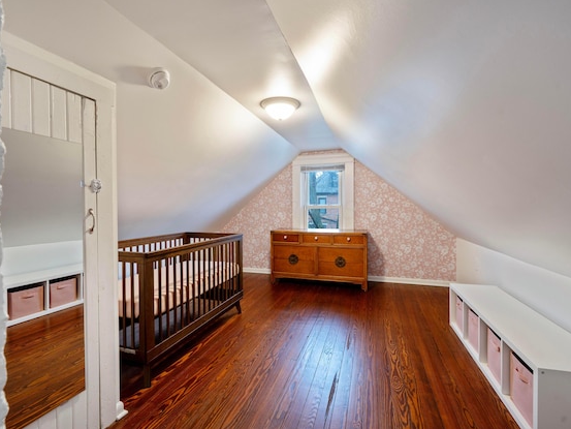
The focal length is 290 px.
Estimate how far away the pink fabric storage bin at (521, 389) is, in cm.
147.1
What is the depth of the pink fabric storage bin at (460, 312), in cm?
246.9
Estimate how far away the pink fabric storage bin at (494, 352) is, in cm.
180.5
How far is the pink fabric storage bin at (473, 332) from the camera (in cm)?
213.5
